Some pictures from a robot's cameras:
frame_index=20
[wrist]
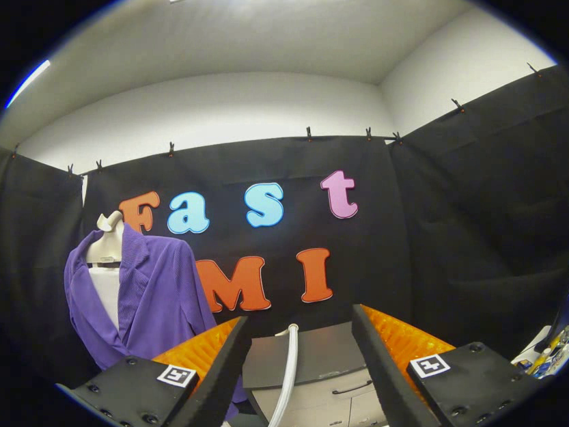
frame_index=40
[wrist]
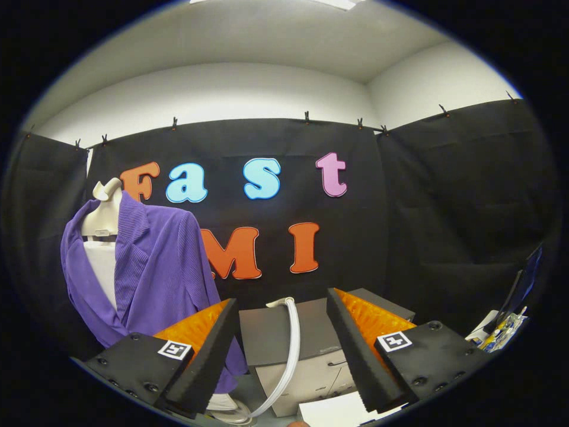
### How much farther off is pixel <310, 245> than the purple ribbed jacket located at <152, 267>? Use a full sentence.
Relative to the camera, pixel <310, 245> is deeper than the purple ribbed jacket located at <152, 267> by 75.3 cm.

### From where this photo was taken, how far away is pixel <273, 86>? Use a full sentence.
Seen from the camera, pixel <273, 86> lies at a depth of 138.4 cm.

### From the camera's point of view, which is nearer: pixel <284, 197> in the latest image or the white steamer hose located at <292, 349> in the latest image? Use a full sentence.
Out of pixel <284, 197> in the latest image and the white steamer hose located at <292, 349> in the latest image, closest to the camera is the white steamer hose located at <292, 349> in the latest image.

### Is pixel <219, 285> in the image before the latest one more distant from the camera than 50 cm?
Yep.

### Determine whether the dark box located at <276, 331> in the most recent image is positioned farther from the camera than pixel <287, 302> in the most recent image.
Nope.

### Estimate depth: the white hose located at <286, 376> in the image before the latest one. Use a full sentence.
The z-distance from the camera to the white hose located at <286, 376> in the image before the latest one is 38.8 cm.

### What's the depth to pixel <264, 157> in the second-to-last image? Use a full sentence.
The z-distance from the camera to pixel <264, 157> in the second-to-last image is 120.7 cm.

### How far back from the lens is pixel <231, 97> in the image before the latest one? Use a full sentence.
Pixel <231, 97> in the image before the latest one lies at roughly 161.8 cm from the camera.

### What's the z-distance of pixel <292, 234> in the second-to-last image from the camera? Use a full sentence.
The range from the camera to pixel <292, 234> in the second-to-last image is 109.6 cm.

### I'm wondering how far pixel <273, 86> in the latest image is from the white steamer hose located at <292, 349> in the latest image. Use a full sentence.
The distance separating the white steamer hose located at <292, 349> in the latest image and pixel <273, 86> in the latest image is roughly 198.4 cm.

